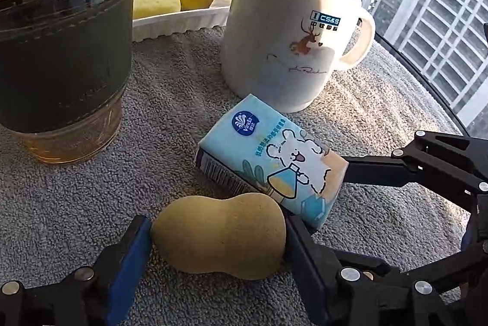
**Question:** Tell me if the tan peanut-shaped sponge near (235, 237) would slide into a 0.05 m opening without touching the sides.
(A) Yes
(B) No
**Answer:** (A) Yes

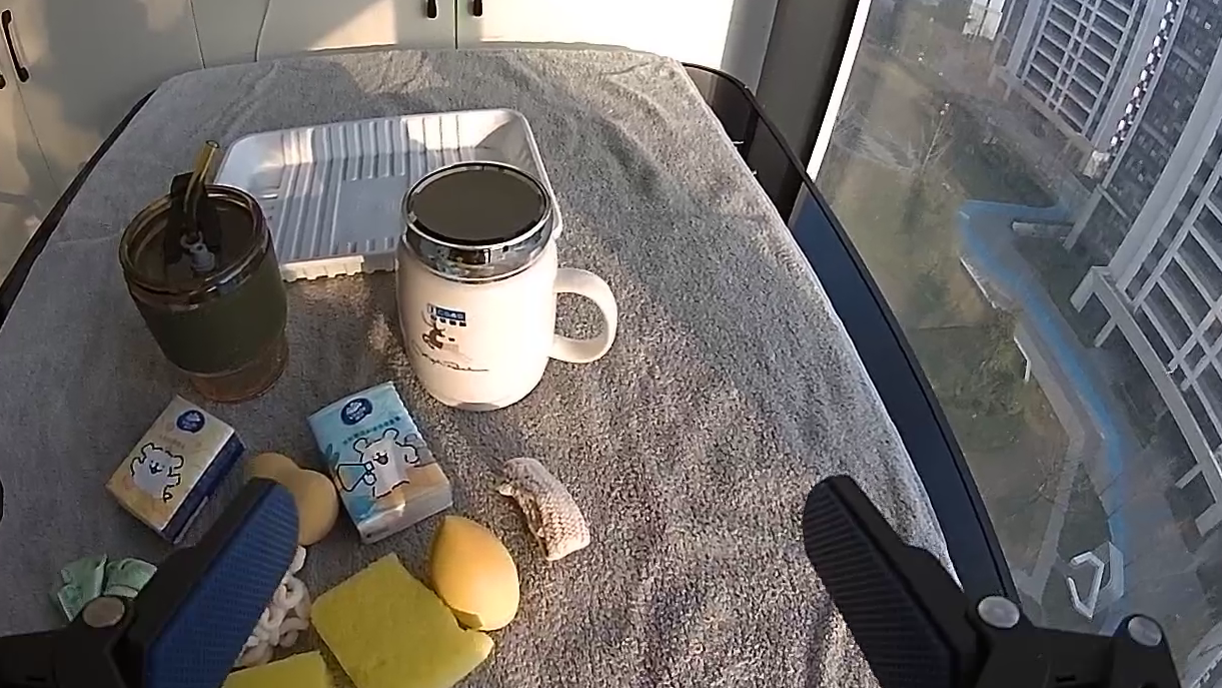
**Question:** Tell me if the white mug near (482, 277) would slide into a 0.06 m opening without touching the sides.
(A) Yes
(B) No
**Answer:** (B) No

